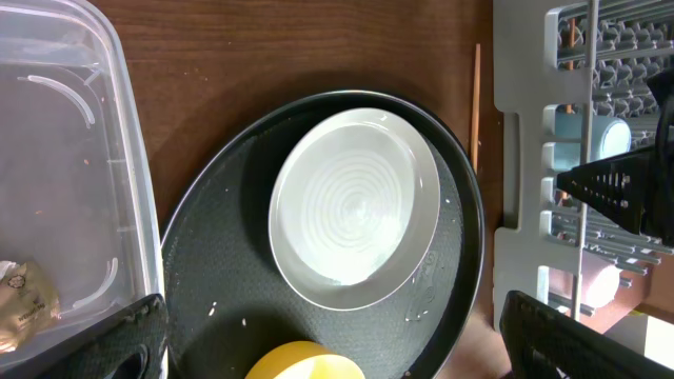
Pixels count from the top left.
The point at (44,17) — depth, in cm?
About 19.8 centimeters.

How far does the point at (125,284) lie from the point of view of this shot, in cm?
About 23.5 centimeters.

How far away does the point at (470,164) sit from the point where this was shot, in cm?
About 37.6 centimeters.

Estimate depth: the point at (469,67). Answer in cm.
About 38.9 centimeters.

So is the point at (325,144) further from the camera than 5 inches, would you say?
Yes.

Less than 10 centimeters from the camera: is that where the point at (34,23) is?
No.

